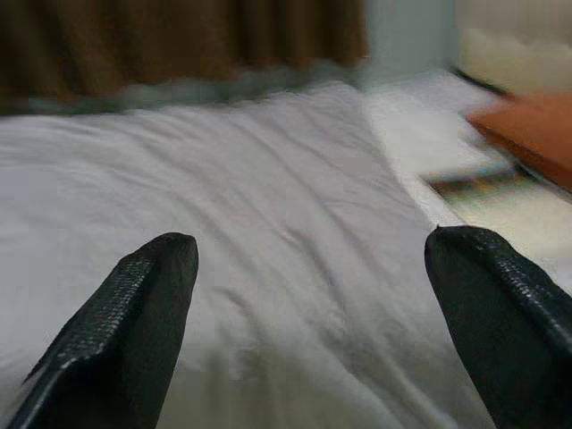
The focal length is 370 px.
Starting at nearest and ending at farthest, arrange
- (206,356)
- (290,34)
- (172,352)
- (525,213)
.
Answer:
(172,352), (206,356), (525,213), (290,34)

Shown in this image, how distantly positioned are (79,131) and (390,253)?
0.96 metres

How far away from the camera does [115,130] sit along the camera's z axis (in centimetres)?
102.8

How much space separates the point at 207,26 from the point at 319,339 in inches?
35.06

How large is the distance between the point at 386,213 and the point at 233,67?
0.71m

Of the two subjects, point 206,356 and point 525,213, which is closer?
point 206,356

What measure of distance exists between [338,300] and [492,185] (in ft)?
1.36

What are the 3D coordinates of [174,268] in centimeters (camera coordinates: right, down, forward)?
(-2.6, 1.3, 8.4)

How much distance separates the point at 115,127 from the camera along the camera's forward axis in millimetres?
1044

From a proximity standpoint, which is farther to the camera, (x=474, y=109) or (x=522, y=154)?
(x=474, y=109)

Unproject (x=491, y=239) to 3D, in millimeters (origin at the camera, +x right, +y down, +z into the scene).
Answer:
(44, 5, 78)

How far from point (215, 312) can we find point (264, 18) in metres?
0.87

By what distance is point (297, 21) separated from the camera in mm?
1023

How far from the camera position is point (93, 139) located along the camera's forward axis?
3.247ft

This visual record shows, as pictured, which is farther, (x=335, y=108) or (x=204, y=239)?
(x=335, y=108)

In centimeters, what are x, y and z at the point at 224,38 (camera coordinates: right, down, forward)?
(-17.7, -48.6, 100.1)

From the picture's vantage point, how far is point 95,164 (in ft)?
2.87

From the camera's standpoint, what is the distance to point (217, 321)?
460 millimetres

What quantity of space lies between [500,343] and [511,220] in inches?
23.85

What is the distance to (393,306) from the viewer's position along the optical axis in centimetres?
48.4

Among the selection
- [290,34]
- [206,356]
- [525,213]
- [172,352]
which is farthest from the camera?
[290,34]

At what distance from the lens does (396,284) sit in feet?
1.63

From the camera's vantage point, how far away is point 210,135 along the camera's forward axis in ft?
3.14
